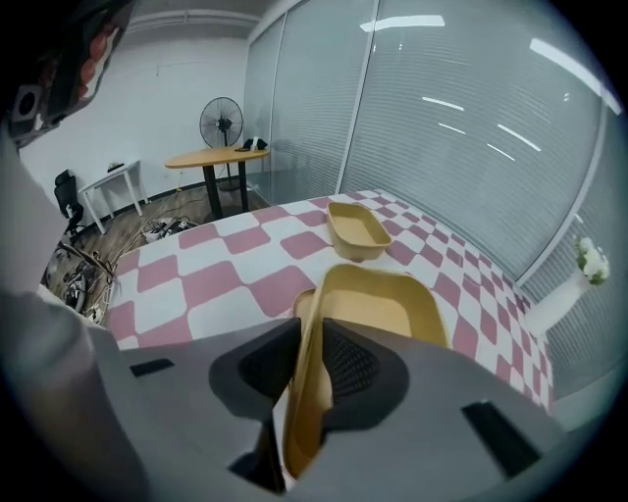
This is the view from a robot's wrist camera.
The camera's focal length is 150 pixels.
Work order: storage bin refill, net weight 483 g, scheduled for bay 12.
Depth to the pink-and-white checkered tablecloth at pixel [212, 279], please. [m]

Approximately 0.20 meters.

Depth-wise, how much farther is the point at [243, 120] than the point at [288, 172]? [m]

The point at [243, 120] is 0.43 meters farther back.

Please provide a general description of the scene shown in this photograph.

A gripper extends over a table covered with a checkered cloth, on which there are yellowish containers and a white vase with pale flowers. In the background are a wooden-topped table, a fan, a small white table and a number of cables on the floor. Glass partitions with blinds run along the right side of the room.

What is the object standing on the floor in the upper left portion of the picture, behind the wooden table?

A black pedestal fan

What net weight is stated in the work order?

483 g

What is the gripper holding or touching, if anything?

The rim of a yellowish container

Taking depth into account, what's the distance between the pink-and-white checkered tablecloth at pixel [212, 279] and the point at [269, 277]? [m]

Approximately 0.09 meters.

